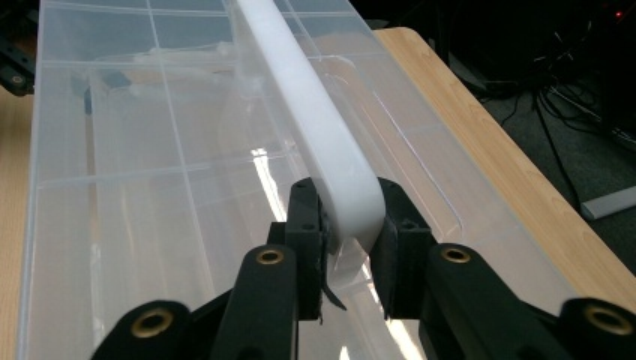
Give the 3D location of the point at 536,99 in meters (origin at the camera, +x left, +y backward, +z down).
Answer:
(-1.030, -1.524, -0.377)

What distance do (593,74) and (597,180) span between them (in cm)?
72.5

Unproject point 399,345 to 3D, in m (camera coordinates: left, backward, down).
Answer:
(-0.069, -0.270, 0.138)

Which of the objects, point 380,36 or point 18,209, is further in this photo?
point 380,36

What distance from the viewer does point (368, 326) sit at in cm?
27.6

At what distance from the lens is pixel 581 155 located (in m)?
1.363

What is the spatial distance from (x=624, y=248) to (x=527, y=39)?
0.856 m

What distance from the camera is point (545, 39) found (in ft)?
4.157

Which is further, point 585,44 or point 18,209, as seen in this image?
point 585,44

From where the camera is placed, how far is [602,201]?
47.28 inches

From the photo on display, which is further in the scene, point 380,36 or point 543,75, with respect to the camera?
point 543,75

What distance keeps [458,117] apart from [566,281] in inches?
9.02

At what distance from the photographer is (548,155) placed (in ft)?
4.403

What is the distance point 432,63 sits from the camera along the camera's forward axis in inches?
19.98

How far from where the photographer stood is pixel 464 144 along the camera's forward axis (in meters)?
0.417

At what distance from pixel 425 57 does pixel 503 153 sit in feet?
0.652

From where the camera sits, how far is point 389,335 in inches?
10.78

